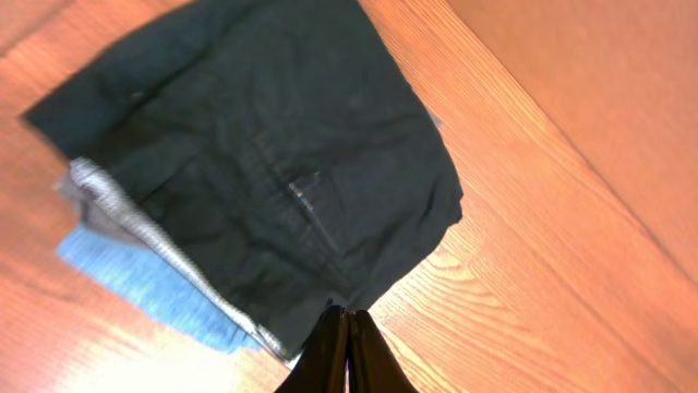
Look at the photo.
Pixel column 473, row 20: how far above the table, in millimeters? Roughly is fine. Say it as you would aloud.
fifteen millimetres
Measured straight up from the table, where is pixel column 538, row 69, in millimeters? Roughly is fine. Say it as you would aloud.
forty-three millimetres
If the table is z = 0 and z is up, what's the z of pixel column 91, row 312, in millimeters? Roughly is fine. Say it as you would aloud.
zero millimetres
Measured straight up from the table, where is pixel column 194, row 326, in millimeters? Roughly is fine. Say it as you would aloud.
forty-nine millimetres
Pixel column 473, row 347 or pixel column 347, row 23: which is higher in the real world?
pixel column 347, row 23
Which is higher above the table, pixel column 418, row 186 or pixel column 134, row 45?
pixel column 418, row 186
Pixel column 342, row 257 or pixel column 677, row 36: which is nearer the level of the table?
pixel column 342, row 257
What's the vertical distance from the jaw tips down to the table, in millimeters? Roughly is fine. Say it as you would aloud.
three hundred eight millimetres
